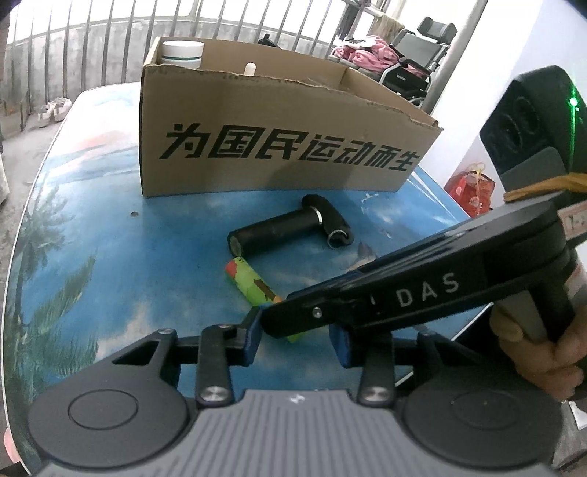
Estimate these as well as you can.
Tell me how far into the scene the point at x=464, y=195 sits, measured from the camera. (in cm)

The camera is 104.1 centimeters from the point at x=464, y=195.

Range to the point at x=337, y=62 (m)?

Somewhere near 1.344 meters.

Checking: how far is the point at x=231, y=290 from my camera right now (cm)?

It's about 17.9 centimeters away.

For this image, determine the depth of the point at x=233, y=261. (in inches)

Roughly 7.0 inches.

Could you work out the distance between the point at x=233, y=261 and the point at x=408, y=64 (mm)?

They're about 1593 millimeters apart.

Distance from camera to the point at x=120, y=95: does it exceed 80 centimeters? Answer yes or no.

No

